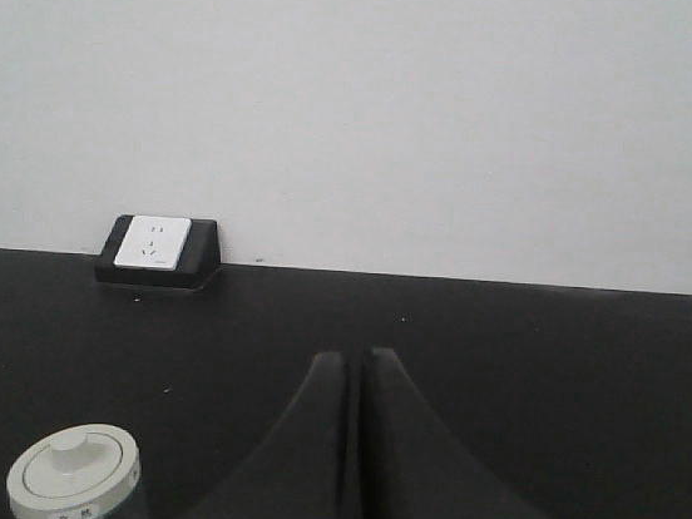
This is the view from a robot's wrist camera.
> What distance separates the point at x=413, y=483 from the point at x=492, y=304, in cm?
74.9
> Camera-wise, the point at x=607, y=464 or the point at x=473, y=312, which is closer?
point at x=607, y=464
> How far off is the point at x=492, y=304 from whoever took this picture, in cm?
80.2
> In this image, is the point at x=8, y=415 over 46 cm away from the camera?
yes
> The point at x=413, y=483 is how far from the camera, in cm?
7.6
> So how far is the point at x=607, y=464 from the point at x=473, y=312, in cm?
27.3
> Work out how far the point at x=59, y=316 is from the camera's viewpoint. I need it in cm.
78.1
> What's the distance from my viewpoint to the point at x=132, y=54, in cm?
80.8
